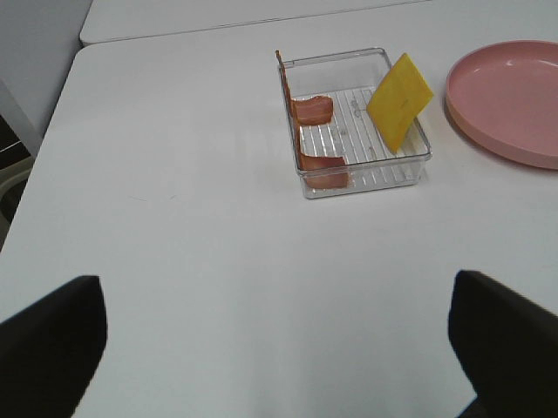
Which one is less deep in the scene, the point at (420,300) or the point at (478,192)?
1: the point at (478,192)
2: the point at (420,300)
2
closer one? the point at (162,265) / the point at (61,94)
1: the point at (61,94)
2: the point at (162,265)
2
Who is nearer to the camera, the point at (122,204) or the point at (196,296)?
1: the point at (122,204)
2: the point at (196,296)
2
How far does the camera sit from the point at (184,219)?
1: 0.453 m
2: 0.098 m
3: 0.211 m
1
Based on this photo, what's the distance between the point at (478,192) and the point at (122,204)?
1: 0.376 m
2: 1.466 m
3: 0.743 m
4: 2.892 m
1
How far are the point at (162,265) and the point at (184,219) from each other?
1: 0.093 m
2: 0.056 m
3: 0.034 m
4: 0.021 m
2
